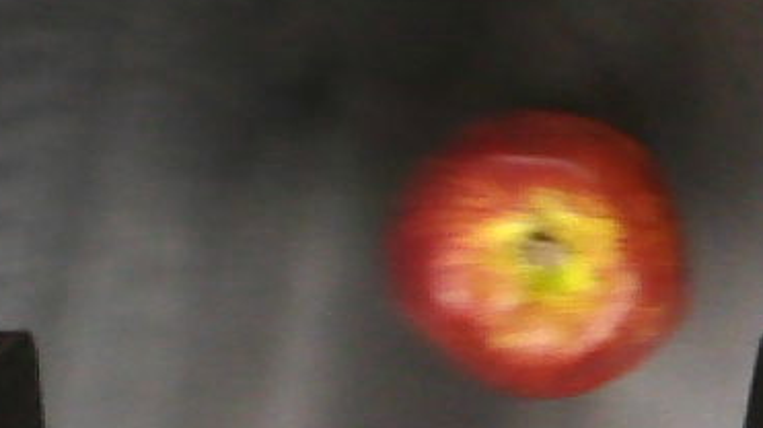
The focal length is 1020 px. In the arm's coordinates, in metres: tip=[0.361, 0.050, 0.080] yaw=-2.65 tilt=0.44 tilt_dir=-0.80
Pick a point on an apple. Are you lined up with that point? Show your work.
Apple: at (535, 260)
Going straight down, the gripper lands at: (449, 318)
Gap right in the picture ≈ 0.018 m
Gap up in the picture ≈ 0.013 m
Picture right, in the arm's axes = (cos(yaw), sin(yaw)) = (cos(-2.65), sin(-2.65)) = (-0.882, -0.472)
Picture up, in the arm's axes = (-sin(yaw), cos(yaw)) = (0.472, -0.882)
Move = gap right × picture right + gap up × picture up = 0.018 × (-0.882, -0.472) + 0.013 × (0.472, -0.882) = (-0.010, -0.020) m
Goal = tip + move = (0.361, 0.050) + (-0.010, -0.020) = (0.351, 0.030) m
Length of the move = √((-0.010)² + (-0.020)²) = 0.022 m
Lined up (within 0.02 m)? 0.022 ≥ 0.02, so no
